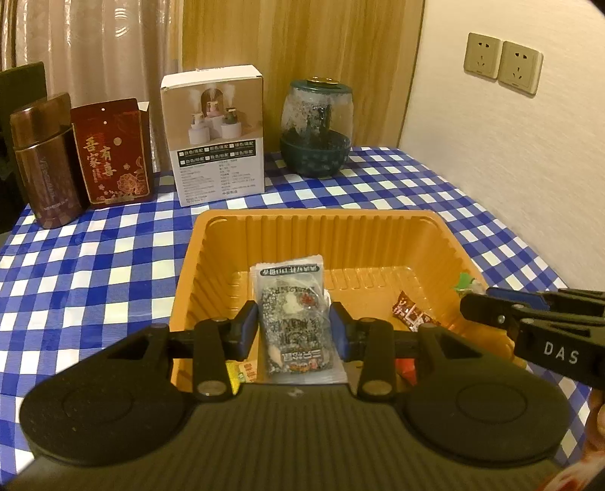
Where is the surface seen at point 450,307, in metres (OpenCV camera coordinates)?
(0.159, 0.071, 0.252)

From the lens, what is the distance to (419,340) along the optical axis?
8.4 cm

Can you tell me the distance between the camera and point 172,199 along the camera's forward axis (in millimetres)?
408

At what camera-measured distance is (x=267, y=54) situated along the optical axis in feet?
1.380

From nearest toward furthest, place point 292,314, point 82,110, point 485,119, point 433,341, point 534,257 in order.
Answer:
point 433,341 < point 292,314 < point 82,110 < point 534,257 < point 485,119

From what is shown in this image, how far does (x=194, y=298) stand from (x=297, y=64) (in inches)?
17.79

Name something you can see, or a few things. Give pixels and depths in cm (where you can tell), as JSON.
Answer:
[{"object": "white carton", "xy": [217, 140], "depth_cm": 35.5}, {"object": "red box", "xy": [114, 155], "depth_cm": 33.1}, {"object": "brown tin", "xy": [45, 162]}, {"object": "ribbed tray", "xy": [416, 242], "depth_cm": 31.2}, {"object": "blue-and-white checked counter", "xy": [95, 257], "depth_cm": 29.3}, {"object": "black-and-white speckled packet", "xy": [297, 325], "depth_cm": 14.2}]

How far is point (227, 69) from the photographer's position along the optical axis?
13.48 inches

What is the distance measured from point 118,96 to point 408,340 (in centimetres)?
141.1

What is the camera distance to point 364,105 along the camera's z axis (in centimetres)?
55.9

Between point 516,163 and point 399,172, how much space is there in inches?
9.72

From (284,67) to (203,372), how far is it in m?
0.517

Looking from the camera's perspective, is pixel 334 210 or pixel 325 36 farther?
pixel 325 36

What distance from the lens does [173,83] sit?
0.294m

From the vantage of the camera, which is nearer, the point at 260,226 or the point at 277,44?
the point at 260,226

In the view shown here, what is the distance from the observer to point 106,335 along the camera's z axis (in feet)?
0.715

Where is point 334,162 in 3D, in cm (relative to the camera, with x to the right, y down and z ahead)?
(6.7, -13.1, 46.9)

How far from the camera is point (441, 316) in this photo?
0.261 m
